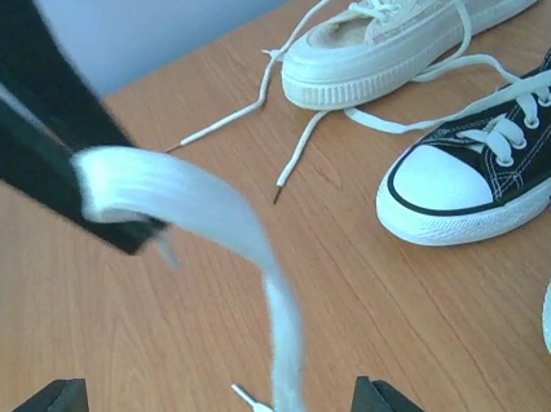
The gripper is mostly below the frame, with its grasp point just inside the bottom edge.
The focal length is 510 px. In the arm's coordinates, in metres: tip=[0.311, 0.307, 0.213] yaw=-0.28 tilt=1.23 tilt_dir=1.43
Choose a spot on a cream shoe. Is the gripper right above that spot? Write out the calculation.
Cream shoe: at (419, 10)
Going straight down, the gripper lands: below the image
Gap right in the image ≈ 0.119 m
Gap up in the image ≈ 0.367 m
Image right, in the arm's axes = (cos(yaw), sin(yaw)) = (cos(-0.28), sin(-0.28)) = (0.961, -0.276)
Image up, in the arm's axes = (-sin(yaw), cos(yaw)) = (0.276, 0.961)
Move = gap right × image right + gap up × image up = 0.119 × (0.961, -0.276) + 0.367 × (0.276, 0.961) = (0.216, 0.320) m
Goal = tip + move = (0.311, 0.307) + (0.216, 0.320) = (0.527, 0.627) m
Distance to move = √(0.216² + 0.320²) = 0.386 m
Lined up (within 0.02 m)? 0.386 ≥ 0.02, so no
